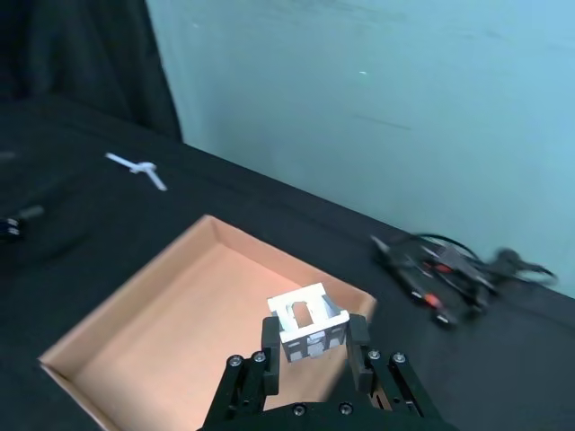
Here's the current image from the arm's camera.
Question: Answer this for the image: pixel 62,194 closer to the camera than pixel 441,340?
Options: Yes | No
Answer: No

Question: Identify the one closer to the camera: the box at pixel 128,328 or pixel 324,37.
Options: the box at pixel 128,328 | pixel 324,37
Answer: the box at pixel 128,328

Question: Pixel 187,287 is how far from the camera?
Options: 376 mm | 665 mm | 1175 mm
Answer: 376 mm

